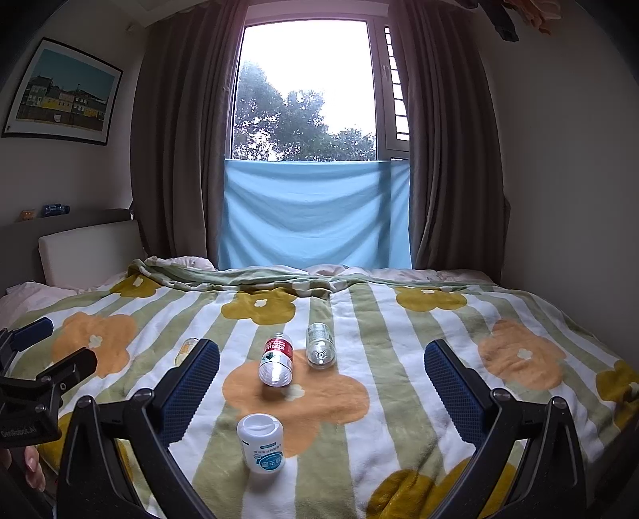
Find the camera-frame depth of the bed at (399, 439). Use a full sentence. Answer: The depth of the bed at (399, 439) is 11 inches.
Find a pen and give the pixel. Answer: I can't tell, because I don't see any pen.
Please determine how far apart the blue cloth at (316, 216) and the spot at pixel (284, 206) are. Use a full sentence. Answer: A straight line from the blue cloth at (316, 216) to the spot at pixel (284, 206) would be 7 inches long.
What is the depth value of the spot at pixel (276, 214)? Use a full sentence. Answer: The spot at pixel (276, 214) sits 49 inches from the camera.
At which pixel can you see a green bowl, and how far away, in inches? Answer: I don't see the green bowl anywhere in the frame.
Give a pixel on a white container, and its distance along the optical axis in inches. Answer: (260, 442), 9 inches
